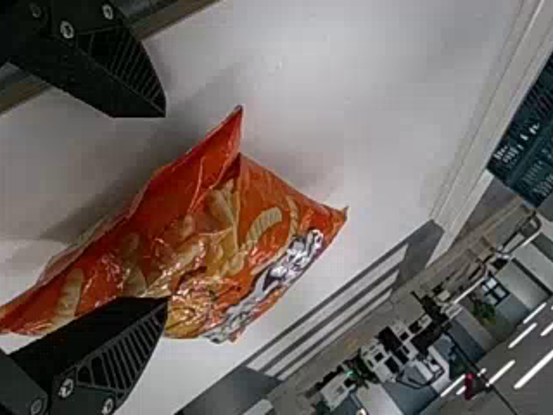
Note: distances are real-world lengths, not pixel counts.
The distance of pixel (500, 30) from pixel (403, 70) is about 14 cm.
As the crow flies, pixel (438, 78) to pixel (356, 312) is 550 cm.
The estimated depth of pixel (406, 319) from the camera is 654 cm.
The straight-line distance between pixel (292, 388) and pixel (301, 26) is 699 cm.
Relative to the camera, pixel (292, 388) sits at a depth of 643 cm.
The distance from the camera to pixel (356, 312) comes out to 550 cm.
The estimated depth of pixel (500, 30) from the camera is 36 cm.
